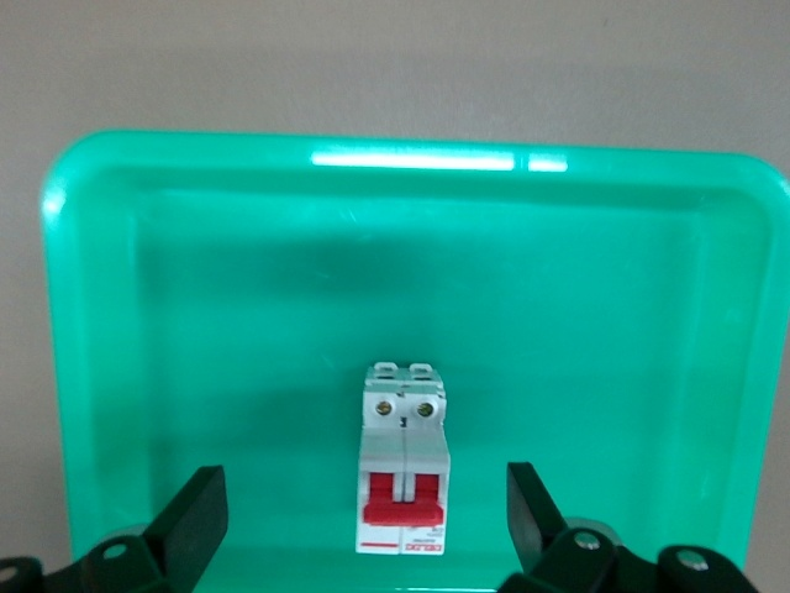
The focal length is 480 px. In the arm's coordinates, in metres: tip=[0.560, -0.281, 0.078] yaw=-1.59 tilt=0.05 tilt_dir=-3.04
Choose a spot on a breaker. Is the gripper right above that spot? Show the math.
Breaker: pixel (405, 462)
Where the gripper would land: (371, 423)
Error right in the picture ≈ 0.014 m
Error up in the picture ≈ -0.009 m
Picture right, in the arm's axes = (cos(yaw), sin(yaw)) = (cos(-1.59), sin(-1.59)) = (-0.019, -1.000)
Picture up, in the arm's axes = (-sin(yaw), cos(yaw)) = (1.000, -0.019)
Move = error right × picture right + error up × picture up = 0.014 × (-0.019, -1.000) + (-0.009) × (1.000, -0.019) = (-0.009, -0.014) m
Goal = tip + move = (0.560, -0.281) + (-0.009, -0.014) = (0.551, -0.295) m
Length of the move = √((-0.009)² + (-0.014)²) = 0.017 m
Lined up (within 0.02 m)? 0.017 < 0.02, so yes
